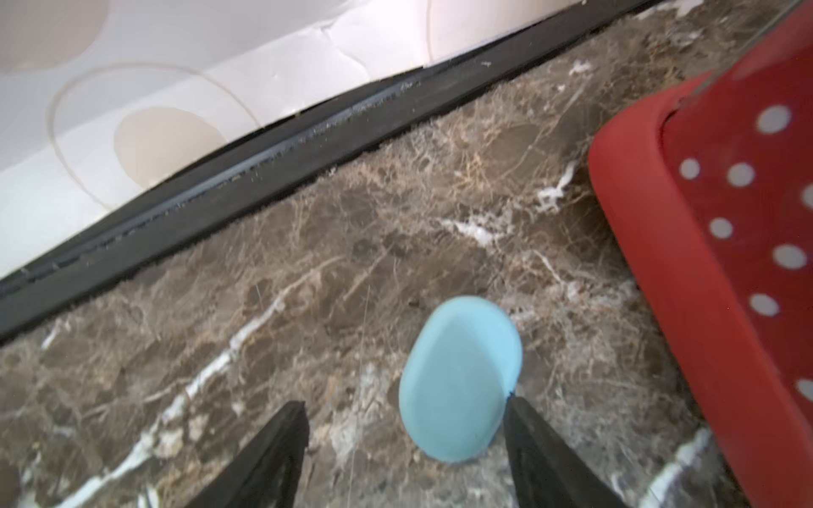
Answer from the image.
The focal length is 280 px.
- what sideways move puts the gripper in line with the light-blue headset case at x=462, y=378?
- To line the gripper up with the light-blue headset case at x=462, y=378, it needs to move 2.0 centimetres to the right.
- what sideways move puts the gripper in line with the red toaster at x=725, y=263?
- To line the gripper up with the red toaster at x=725, y=263, it needs to move 10.2 centimetres to the right.
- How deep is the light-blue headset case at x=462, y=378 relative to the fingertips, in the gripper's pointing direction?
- Moving straight along its axis, the tool tip reaches the level of the light-blue headset case at x=462, y=378 after 1.1 centimetres.
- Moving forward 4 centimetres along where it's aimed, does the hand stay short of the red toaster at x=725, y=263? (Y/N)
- N
